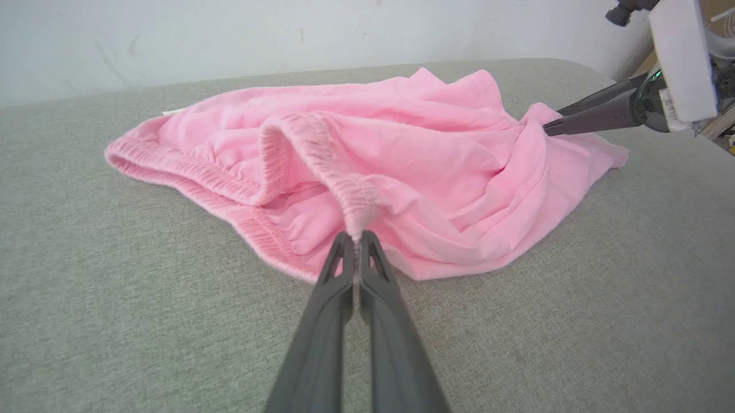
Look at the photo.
Between pixel (498, 366) and pixel (642, 270), the lens is nearest to pixel (498, 366).
Measured from the camera, pixel (145, 229) is 16.3cm away.
Pixel (111, 32) lies at roughly 34.1cm from the camera.
The distance between the lens and pixel (553, 304) is 17.0cm.
